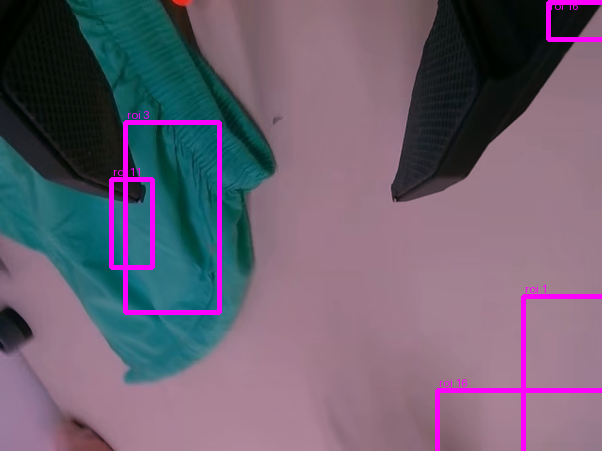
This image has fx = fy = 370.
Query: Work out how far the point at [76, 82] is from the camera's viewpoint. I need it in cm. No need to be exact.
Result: 7
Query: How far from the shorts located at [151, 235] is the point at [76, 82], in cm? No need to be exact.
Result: 18
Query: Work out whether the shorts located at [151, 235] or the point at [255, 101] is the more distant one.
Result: shorts located at [151, 235]
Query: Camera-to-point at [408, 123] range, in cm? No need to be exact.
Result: 9
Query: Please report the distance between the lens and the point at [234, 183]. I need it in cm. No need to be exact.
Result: 19
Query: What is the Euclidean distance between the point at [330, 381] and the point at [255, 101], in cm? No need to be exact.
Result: 18
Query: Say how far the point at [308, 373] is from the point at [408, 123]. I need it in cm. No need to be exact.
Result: 21
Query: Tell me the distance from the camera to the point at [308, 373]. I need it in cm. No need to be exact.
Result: 25
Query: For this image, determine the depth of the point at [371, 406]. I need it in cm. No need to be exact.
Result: 23
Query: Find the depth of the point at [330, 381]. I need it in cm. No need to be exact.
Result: 24
